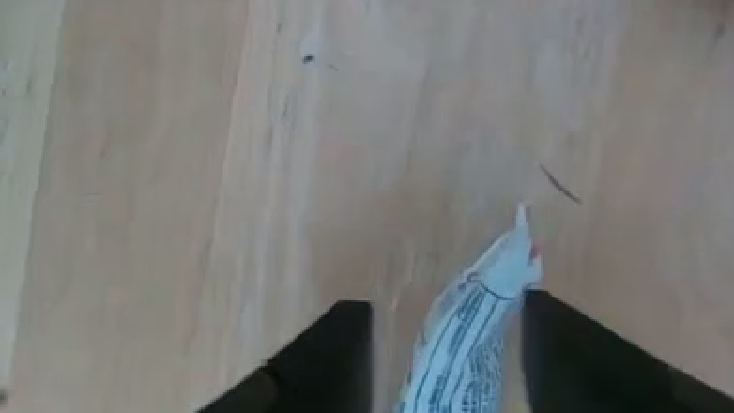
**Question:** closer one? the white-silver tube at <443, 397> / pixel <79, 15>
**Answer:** white-silver tube at <443, 397>

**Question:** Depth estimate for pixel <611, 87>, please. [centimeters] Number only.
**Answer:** 14.5

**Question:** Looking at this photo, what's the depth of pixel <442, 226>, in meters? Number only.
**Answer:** 0.150

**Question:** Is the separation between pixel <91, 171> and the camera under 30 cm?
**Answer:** Yes.

